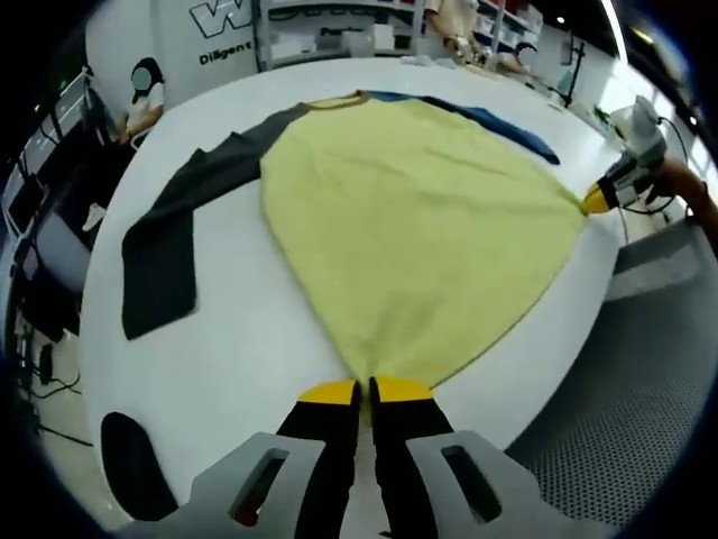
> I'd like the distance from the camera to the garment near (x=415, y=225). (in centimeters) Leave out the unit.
18.4
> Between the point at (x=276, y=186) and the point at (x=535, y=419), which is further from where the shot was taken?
point at (x=276, y=186)
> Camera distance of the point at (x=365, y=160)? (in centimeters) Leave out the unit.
23.3
